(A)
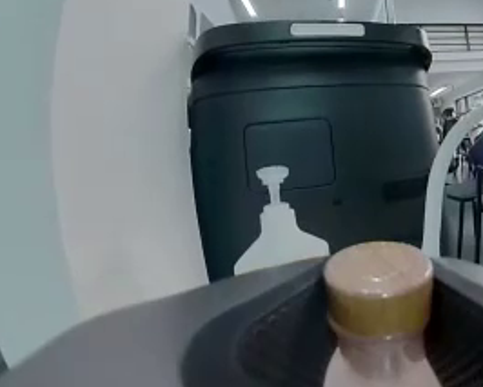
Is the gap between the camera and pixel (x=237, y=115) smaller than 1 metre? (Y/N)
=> Y
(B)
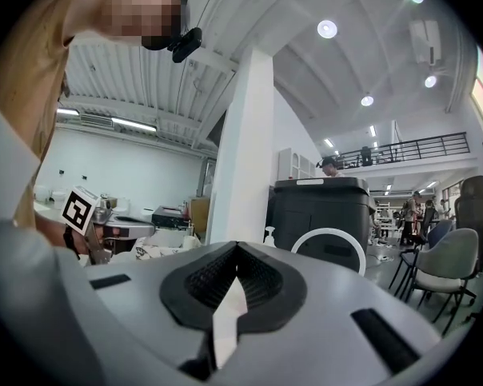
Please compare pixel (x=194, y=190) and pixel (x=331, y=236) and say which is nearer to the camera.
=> Pixel (x=331, y=236)
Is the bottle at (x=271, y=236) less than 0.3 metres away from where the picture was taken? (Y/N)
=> N
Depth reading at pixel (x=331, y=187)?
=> 0.496 metres
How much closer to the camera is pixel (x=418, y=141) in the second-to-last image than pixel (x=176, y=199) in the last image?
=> 3.155 metres
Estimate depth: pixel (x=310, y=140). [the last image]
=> 2.719 metres
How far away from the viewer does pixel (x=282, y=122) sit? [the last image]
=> 2.171 metres
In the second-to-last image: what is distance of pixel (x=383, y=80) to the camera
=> 0.443 metres
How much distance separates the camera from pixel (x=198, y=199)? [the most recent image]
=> 1.577 metres
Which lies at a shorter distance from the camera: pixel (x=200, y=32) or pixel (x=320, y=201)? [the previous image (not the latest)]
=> Pixel (x=320, y=201)
